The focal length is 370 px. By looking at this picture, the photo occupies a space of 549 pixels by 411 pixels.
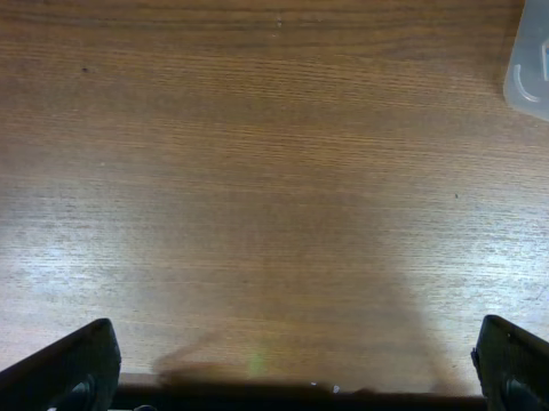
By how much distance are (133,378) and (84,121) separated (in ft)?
0.80

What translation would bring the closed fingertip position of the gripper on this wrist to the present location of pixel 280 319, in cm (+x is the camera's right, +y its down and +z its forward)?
(0.0, 6.6, 23.3)

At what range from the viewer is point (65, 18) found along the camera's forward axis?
0.25 meters

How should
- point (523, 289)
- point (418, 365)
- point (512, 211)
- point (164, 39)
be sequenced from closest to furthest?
point (164, 39) → point (512, 211) → point (523, 289) → point (418, 365)

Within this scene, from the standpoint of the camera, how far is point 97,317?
340 mm

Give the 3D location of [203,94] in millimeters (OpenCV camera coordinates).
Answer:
(-49, -77, 260)

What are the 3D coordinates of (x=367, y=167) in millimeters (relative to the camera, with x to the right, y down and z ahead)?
(69, -28, 271)

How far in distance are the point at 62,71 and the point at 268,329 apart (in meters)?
0.26

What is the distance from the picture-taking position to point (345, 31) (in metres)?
0.24

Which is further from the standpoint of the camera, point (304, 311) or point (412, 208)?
point (304, 311)

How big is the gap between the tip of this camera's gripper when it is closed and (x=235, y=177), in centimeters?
19.7

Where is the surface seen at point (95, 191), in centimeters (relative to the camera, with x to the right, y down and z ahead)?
(-13.6, -1.1, 29.3)

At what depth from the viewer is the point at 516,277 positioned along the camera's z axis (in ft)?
0.98

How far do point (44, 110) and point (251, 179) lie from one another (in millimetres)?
153

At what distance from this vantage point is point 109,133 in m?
0.28

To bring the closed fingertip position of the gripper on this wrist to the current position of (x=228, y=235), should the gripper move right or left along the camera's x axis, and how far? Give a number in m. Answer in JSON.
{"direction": "left", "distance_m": 0.042}

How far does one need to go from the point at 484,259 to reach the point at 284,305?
6.79 inches

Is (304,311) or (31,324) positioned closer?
(304,311)

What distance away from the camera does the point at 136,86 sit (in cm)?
26.1

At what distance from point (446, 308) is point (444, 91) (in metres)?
0.18

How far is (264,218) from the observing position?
29.2cm

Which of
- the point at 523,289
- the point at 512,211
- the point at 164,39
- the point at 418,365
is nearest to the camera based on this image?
the point at 164,39

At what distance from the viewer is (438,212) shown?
0.28 m

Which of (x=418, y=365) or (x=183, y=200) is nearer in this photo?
(x=183, y=200)

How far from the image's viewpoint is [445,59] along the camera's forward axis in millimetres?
240

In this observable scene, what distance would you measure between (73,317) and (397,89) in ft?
1.09

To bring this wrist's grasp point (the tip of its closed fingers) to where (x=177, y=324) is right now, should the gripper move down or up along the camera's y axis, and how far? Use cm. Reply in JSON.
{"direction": "down", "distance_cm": 7.3}
